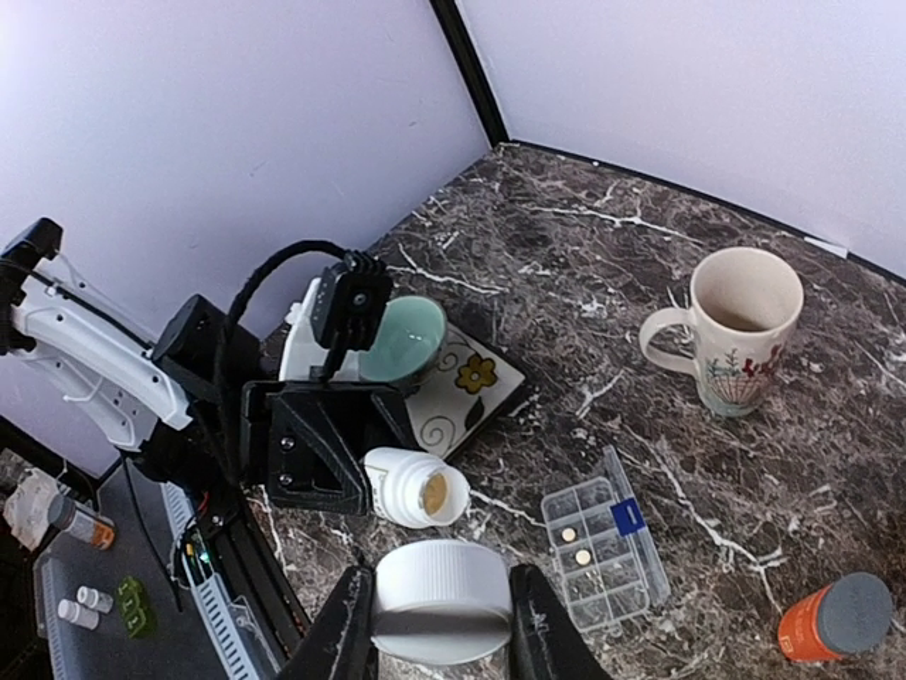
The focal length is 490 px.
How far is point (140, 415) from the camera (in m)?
0.47
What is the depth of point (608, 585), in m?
0.35
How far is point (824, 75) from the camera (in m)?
0.34
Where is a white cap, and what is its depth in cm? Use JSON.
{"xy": [442, 612], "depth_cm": 7.5}
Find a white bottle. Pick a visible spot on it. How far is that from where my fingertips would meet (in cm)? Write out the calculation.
Where the fingertips would meet: pixel (441, 587), depth ≈ 9.4 cm
White bottle: pixel (419, 492), depth ≈ 18.6 cm
Ahead = object depth - fingertip depth = 18.6 - 9.4 = 9.2 cm
Right of the fingertips ≈ -0.8 cm
Down from the fingertips ≈ 0.8 cm
Total distance = √(ahead² + right² + down²) = √(9.2² + (-0.8)² + 0.8²) = 9.3 cm
